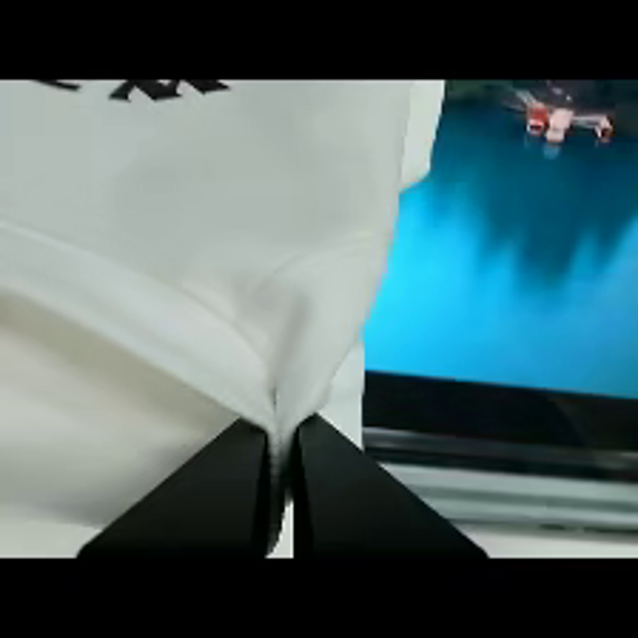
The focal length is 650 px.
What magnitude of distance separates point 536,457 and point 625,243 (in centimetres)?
15.5

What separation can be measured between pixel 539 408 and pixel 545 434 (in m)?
0.020

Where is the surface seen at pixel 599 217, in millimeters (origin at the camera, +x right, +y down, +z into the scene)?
(209, -88, 424)

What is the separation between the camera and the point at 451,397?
44.3 cm

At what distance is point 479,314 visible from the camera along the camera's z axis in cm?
43.0

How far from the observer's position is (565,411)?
0.453 m

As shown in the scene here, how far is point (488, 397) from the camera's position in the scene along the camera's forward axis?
445 millimetres

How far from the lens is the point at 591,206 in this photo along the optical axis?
1.384ft

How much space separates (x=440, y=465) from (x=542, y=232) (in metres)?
0.170

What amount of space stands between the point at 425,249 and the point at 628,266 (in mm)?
137

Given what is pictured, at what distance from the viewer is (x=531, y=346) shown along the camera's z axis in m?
0.438

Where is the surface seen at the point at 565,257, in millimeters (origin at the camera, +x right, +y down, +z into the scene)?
(188, -63, 427)

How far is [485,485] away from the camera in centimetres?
46.1

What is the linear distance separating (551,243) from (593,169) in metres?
0.052

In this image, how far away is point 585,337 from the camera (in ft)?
1.443

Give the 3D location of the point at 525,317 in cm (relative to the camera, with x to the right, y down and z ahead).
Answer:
(16.5, -2.4, 43.4)

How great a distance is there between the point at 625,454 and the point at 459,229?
0.671ft

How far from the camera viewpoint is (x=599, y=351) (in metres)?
0.443
